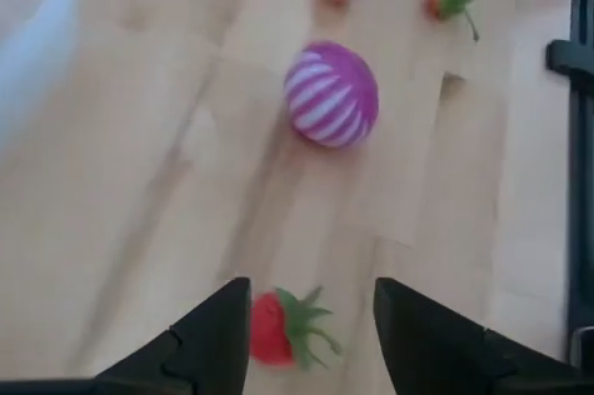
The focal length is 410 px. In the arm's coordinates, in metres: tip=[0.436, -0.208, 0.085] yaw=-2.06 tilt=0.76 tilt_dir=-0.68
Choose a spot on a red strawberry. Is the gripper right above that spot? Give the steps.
Red strawberry: pixel (281, 331)
Going straight down, the gripper lands at: (275, 334)
Offset right in the picture ≈ 0.003 m
Offset up in the picture ≈ 0.001 m
Picture right, in the arm's axes = (cos(yaw), sin(yaw)) = (cos(-2.06), sin(-2.06)) = (-0.470, -0.883)
Picture up, in the arm's axes = (-sin(yaw), cos(yaw)) = (0.883, -0.470)
Move = offset right × picture right + offset up × picture up = 0.003 × (-0.470, -0.883) + 0.001 × (0.883, -0.470) = (-0.001, -0.003) m
Goal = tip + move = (0.436, -0.208) + (-0.001, -0.003) = (0.435, -0.211) m
Length of the move = √((-0.001)² + (-0.003)²) = 0.003 m
Lined up (within 0.02 m)? 0.003 < 0.02, so yes
